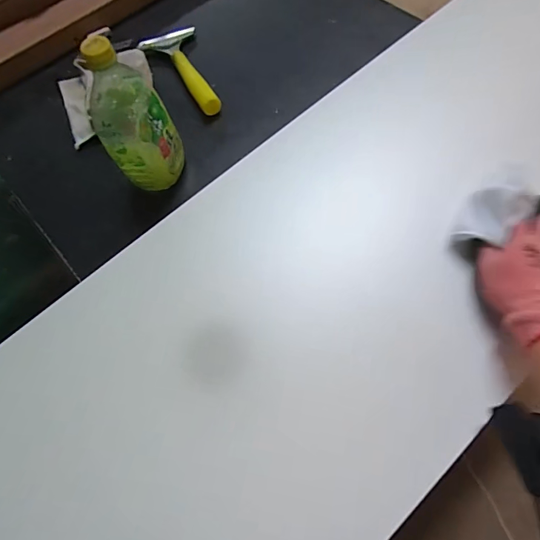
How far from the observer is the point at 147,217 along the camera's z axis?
526 mm

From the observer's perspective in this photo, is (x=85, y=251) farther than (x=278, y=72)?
No

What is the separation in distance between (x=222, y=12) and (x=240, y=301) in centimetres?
53.0

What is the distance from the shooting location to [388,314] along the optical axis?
25.95 inches

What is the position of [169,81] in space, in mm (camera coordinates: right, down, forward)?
(-166, -311, 618)

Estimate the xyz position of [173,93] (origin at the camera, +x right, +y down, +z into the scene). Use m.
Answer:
(-0.158, -0.287, 0.611)

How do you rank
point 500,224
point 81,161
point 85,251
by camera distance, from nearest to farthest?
point 500,224, point 85,251, point 81,161

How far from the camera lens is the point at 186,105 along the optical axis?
59.9 cm

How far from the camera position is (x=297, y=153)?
22.62 inches

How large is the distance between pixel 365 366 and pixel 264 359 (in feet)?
0.58

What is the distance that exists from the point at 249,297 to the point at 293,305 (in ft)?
0.26

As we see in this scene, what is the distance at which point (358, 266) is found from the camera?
26.34 inches

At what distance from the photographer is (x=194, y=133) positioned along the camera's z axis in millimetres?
578

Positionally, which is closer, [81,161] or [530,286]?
[530,286]

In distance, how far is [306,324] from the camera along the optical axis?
0.66m

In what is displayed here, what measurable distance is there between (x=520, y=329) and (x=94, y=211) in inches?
20.62

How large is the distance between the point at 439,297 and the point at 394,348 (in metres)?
0.12

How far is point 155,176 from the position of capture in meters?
0.49

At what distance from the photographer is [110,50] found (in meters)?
0.39

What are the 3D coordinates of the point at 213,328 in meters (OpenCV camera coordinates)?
(-0.094, 0.097, 0.625)

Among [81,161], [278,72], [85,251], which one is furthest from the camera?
[278,72]

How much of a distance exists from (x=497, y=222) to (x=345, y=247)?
0.934ft

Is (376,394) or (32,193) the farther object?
(376,394)
